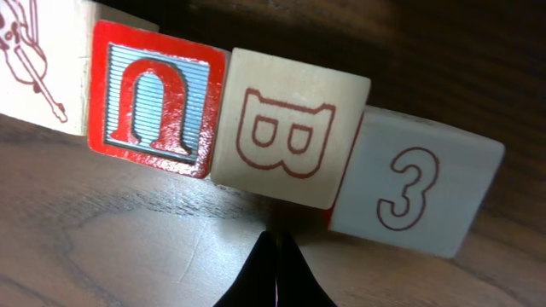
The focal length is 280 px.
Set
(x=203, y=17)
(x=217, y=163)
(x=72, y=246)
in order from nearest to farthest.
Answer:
(x=217, y=163)
(x=203, y=17)
(x=72, y=246)

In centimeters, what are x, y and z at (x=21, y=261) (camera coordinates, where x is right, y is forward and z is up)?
(-10.2, 11.3, -4.5)

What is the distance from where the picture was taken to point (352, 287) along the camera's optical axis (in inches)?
4.03

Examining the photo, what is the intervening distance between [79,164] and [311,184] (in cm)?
8.7

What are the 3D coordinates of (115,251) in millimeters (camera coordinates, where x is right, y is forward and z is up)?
(-61, 108, -39)

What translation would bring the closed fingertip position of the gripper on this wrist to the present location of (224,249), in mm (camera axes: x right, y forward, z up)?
(-17, 8, -1)

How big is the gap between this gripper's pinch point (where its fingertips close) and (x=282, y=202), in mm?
18

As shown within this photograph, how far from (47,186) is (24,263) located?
0.04 m

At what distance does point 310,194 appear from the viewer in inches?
2.44

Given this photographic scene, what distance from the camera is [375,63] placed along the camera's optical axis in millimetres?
82

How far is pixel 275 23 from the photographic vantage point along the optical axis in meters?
0.08

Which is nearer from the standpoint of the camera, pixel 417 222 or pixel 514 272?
pixel 417 222

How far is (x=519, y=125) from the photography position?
0.08m

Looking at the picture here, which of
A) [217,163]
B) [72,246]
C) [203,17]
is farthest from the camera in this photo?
[72,246]

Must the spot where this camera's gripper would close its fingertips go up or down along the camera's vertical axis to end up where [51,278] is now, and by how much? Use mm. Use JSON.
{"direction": "down", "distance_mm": 17}

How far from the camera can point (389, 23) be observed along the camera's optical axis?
0.259ft

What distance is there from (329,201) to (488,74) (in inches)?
2.49

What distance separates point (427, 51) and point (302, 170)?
55 mm

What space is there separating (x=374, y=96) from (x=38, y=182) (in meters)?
0.12

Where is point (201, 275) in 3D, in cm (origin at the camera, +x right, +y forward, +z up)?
(-2.7, 10.7, -4.8)

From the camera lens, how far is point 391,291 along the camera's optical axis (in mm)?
101

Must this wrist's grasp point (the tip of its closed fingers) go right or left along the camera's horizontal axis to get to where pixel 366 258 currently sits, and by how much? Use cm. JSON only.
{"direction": "right", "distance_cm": 3.5}

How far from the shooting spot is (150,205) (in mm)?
101

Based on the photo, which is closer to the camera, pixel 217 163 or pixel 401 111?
pixel 217 163

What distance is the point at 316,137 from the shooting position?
5.9 cm

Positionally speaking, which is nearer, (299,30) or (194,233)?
(299,30)

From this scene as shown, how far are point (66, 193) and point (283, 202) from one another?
8.1 centimetres
